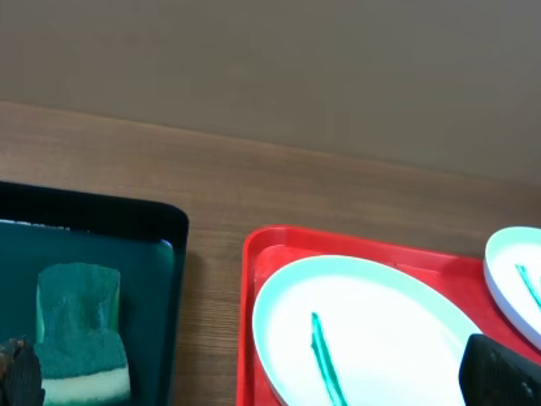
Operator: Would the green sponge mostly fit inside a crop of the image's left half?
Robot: yes
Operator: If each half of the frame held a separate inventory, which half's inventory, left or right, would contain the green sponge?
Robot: left
